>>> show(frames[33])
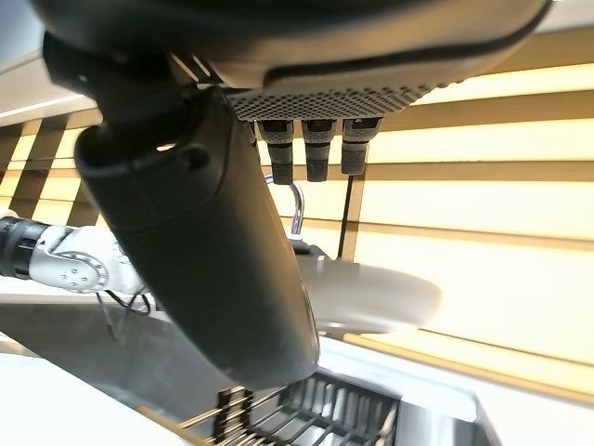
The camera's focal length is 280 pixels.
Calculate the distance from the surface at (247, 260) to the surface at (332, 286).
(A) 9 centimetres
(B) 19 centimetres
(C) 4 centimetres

(B) 19 centimetres

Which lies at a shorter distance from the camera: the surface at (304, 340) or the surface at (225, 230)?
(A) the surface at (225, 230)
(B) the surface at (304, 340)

(A) the surface at (225, 230)

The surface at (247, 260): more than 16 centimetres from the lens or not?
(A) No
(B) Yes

(A) No

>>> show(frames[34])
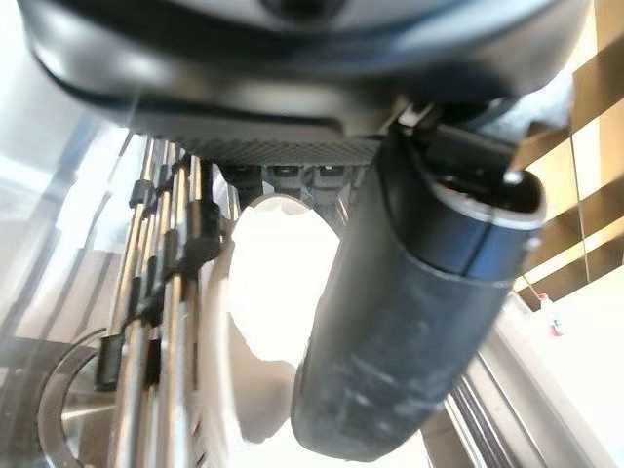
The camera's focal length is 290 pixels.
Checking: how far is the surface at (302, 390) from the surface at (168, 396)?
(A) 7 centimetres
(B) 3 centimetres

(B) 3 centimetres

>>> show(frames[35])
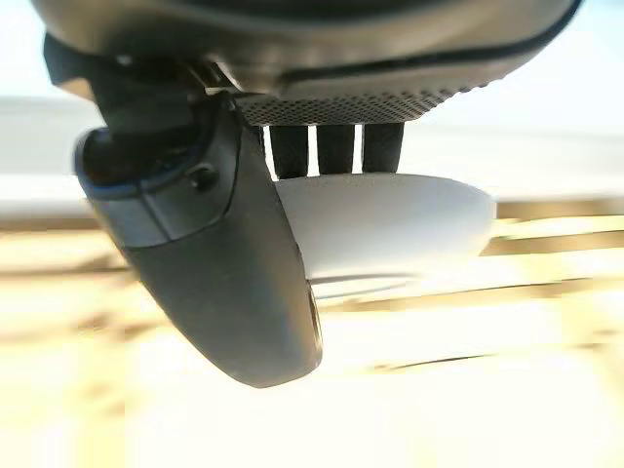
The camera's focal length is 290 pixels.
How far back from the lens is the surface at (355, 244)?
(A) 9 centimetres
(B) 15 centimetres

(A) 9 centimetres

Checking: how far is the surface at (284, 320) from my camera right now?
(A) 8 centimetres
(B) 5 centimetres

(A) 8 centimetres

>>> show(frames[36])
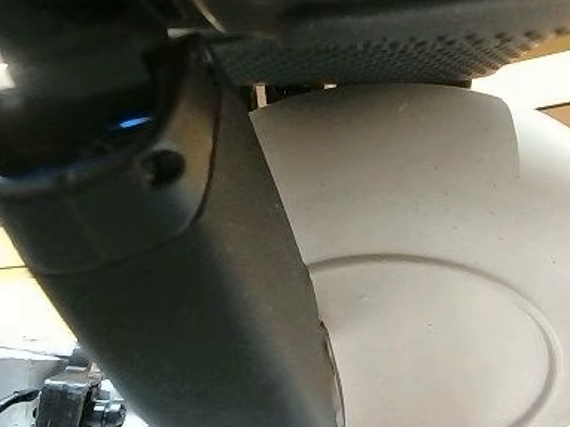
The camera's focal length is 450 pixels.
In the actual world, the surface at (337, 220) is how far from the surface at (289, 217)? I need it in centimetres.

1 centimetre

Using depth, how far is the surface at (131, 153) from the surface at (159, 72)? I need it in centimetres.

1 centimetre

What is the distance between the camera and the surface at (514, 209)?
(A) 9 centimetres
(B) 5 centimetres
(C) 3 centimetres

(A) 9 centimetres

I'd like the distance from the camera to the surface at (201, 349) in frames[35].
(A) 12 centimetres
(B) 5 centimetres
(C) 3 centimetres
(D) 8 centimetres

(D) 8 centimetres

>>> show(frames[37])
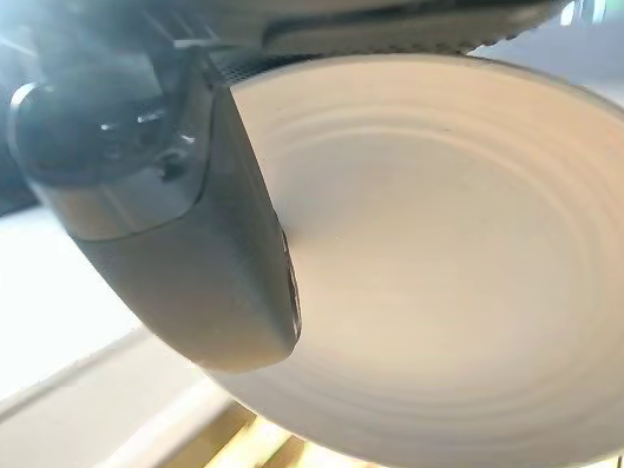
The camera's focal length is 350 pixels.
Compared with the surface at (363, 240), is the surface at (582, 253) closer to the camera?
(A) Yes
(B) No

(A) Yes

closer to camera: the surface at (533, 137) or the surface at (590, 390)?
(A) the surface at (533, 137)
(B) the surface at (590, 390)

(A) the surface at (533, 137)

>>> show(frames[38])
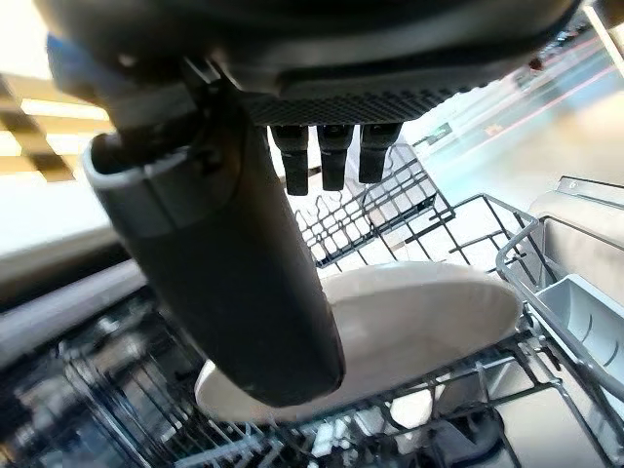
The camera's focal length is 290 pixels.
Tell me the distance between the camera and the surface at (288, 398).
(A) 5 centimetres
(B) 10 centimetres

(B) 10 centimetres

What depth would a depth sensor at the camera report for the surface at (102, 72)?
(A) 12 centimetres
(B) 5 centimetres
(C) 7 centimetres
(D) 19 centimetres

(B) 5 centimetres

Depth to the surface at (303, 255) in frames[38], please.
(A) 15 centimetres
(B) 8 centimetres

(B) 8 centimetres

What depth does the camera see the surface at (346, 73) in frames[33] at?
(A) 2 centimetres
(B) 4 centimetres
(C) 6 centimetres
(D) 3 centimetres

(C) 6 centimetres

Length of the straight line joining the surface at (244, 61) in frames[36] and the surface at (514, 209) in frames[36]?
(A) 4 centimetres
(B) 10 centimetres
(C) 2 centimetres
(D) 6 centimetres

(D) 6 centimetres

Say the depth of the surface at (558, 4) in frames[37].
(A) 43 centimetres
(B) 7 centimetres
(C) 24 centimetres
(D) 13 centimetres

(D) 13 centimetres

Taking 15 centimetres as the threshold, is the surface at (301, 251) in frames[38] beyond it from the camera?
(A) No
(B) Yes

(A) No

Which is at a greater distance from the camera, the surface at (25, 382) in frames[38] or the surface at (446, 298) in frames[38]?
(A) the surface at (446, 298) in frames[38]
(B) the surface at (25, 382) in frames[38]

(B) the surface at (25, 382) in frames[38]

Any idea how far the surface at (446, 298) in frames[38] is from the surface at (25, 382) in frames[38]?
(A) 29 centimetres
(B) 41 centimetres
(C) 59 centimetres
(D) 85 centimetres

(A) 29 centimetres

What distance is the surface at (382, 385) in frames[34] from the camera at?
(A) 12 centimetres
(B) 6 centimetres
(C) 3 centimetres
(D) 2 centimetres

(B) 6 centimetres

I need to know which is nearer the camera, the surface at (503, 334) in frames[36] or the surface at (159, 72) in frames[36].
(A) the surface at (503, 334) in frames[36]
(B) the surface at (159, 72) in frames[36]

(B) the surface at (159, 72) in frames[36]

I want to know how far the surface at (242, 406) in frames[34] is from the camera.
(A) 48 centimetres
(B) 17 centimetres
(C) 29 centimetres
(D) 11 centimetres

(D) 11 centimetres

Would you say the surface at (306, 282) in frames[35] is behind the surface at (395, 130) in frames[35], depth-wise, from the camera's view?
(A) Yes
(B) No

(B) No

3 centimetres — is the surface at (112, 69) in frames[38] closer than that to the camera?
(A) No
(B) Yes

(A) No

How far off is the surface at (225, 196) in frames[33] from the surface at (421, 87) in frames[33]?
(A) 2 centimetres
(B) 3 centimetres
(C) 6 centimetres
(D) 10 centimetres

(C) 6 centimetres

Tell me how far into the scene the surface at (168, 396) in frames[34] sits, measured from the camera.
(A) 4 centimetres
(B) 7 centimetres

(B) 7 centimetres

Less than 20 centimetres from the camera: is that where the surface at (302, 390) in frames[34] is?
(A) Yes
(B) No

(A) Yes

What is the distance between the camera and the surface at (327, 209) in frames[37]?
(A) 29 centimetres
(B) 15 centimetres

(B) 15 centimetres

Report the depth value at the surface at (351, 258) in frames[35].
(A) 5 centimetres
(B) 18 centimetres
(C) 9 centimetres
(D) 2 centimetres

(C) 9 centimetres

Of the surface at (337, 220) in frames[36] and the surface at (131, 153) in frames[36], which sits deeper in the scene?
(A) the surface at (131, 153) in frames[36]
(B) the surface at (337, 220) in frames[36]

(B) the surface at (337, 220) in frames[36]

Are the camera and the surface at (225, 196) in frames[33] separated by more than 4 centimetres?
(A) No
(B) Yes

(B) Yes

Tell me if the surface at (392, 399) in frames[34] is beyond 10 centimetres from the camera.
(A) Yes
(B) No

(B) No

